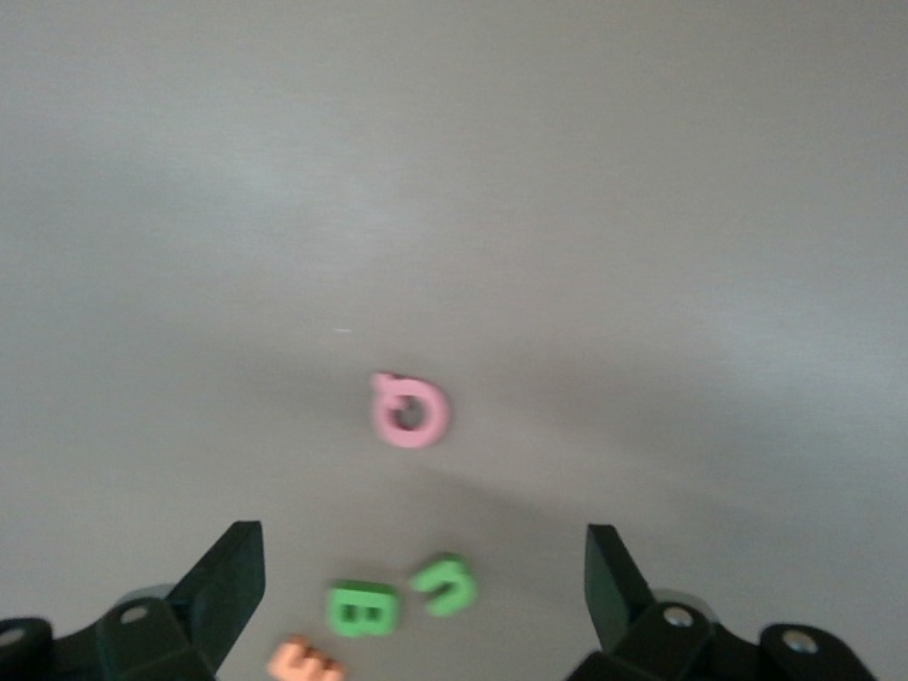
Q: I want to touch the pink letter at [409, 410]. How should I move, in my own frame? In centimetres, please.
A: The pink letter at [409, 410] is 1.3 centimeters left, 2.3 centimeters up and 10.3 centimeters forward.
